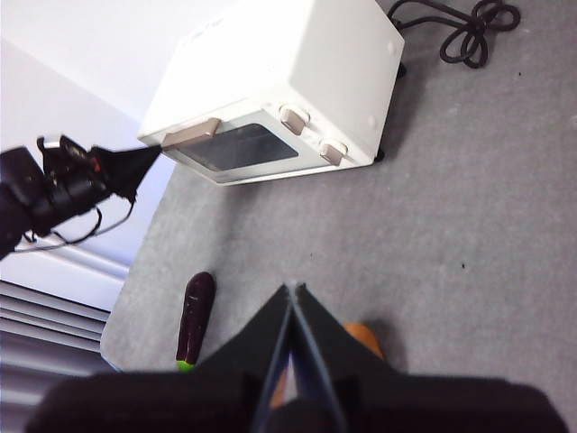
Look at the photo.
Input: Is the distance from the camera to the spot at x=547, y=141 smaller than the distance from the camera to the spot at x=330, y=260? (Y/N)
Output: Y
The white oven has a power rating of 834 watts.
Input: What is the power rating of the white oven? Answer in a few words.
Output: 834 watts
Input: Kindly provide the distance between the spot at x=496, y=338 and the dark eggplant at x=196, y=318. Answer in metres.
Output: 0.444m
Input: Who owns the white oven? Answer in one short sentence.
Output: The photo can't tell us who owns the oven.
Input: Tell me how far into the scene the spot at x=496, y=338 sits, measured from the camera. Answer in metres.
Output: 0.375m
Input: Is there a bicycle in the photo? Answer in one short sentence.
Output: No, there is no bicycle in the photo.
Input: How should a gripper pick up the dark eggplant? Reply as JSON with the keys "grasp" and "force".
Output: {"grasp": "close the jaws across its narrow width, near the middle", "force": "gentle"}
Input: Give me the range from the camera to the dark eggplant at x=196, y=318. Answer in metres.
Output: 0.652m
